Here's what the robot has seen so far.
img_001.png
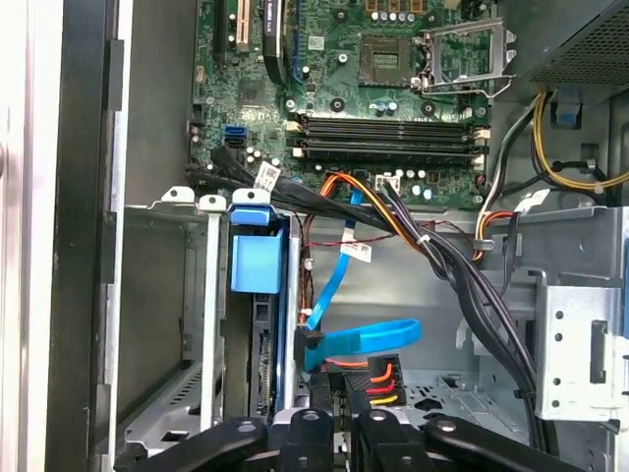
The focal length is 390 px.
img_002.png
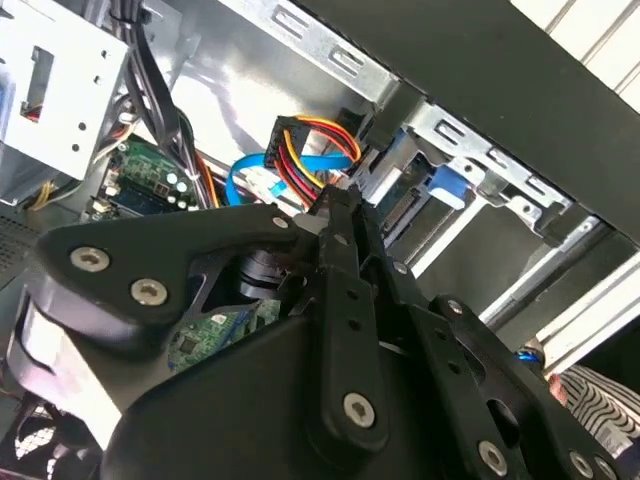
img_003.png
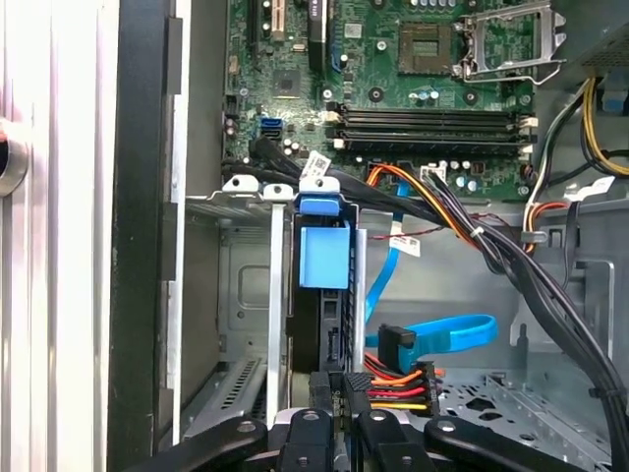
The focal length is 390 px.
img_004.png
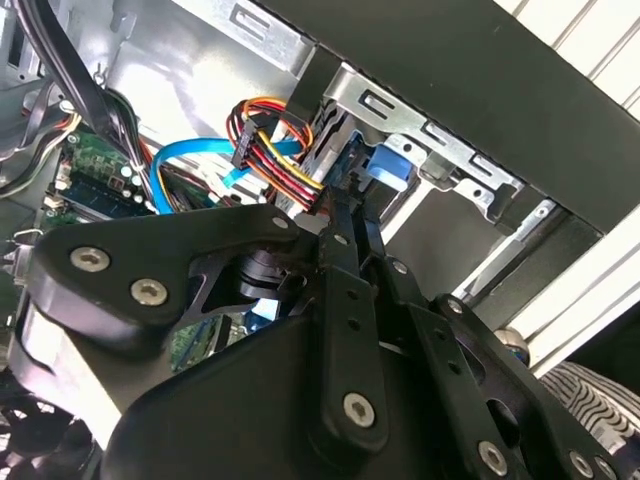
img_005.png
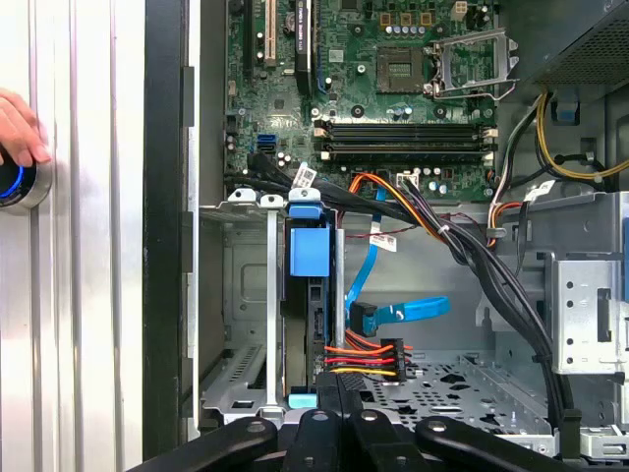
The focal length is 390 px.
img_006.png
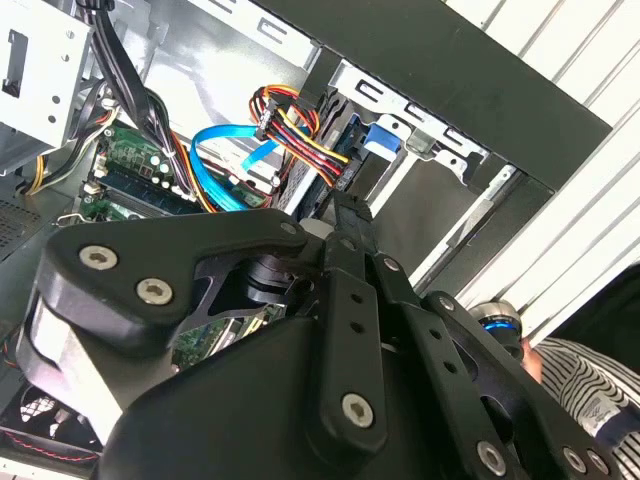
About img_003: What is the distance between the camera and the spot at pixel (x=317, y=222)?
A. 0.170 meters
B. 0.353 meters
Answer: A
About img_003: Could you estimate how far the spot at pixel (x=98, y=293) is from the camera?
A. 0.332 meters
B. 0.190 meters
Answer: A
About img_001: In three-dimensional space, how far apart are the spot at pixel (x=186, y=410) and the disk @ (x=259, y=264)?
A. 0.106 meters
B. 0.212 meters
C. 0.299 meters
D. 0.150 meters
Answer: A
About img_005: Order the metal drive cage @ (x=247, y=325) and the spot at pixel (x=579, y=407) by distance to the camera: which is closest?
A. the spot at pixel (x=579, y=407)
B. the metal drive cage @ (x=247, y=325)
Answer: A
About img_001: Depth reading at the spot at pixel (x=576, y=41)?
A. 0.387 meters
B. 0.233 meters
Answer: B
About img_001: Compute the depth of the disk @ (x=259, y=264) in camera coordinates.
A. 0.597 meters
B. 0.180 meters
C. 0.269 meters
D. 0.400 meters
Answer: B
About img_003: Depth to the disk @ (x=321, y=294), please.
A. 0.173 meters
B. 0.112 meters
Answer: A
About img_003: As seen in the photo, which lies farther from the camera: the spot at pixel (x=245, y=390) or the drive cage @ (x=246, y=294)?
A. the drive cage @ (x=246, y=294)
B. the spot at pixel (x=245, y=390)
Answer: A
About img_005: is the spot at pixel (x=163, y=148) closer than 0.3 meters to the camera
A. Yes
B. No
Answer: A
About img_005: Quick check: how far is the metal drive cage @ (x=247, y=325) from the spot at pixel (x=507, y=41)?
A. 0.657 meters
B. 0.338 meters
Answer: B
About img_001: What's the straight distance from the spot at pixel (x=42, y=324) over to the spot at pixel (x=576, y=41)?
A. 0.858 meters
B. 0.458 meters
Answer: B
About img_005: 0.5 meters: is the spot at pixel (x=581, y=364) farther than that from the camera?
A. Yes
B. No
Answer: B
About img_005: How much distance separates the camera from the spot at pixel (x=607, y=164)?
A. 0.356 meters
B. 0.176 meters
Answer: A
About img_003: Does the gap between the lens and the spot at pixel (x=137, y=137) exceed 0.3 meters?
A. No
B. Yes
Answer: A
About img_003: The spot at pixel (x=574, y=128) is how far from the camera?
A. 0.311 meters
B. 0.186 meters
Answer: A
